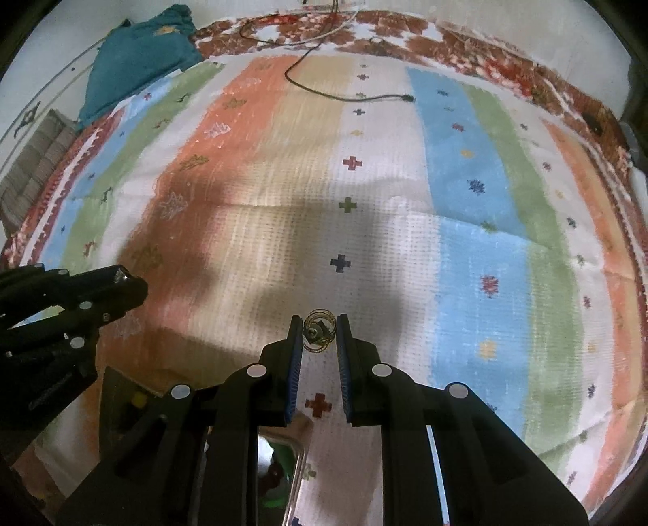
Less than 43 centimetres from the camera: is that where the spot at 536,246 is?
yes
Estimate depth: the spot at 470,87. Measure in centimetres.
34.3 centimetres
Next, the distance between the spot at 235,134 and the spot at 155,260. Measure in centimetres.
18.5 centimetres
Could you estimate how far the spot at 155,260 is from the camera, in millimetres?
205 millimetres
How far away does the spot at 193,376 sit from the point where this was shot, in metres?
0.167 metres
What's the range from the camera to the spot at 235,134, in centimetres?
27.5 centimetres
